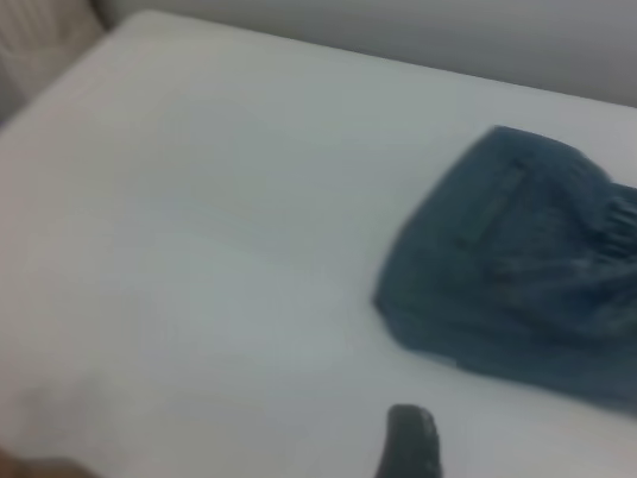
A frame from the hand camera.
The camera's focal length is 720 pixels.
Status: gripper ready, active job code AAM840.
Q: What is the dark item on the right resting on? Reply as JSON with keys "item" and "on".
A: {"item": "dark cloth", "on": "white surface"}
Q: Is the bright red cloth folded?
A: The cloth is dark blue-grey, not red.
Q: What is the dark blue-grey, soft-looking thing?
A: A piece of fabric, perhaps clothing.
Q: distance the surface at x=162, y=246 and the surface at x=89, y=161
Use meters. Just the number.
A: 0.193
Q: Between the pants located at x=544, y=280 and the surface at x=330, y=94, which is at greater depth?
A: surface at x=330, y=94
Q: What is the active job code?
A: The active job code is AAM840.
